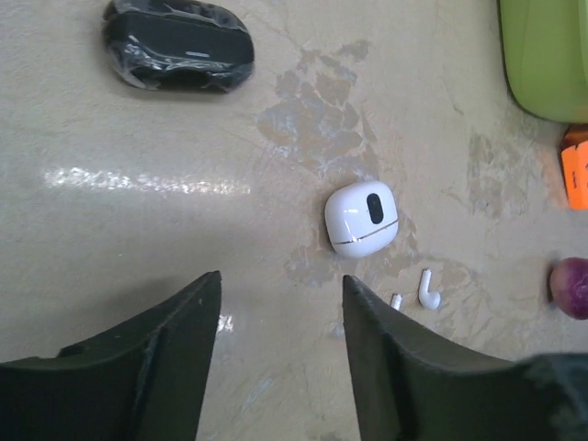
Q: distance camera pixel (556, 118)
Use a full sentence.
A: The image puts pixel (556, 118) at a depth of 41.8 centimeters.
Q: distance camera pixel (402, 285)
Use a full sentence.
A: The image puts pixel (402, 285) at a depth of 27.2 centimeters.
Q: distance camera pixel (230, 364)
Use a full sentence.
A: The image puts pixel (230, 364) at a depth of 18.5 centimeters.
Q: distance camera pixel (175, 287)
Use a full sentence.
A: The image puts pixel (175, 287) at a depth of 16.8 centimeters.
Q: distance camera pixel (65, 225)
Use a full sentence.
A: The image puts pixel (65, 225) at a depth of 14.2 centimeters.
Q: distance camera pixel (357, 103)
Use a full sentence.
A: The image puts pixel (357, 103) at a depth of 24.4 centimeters.
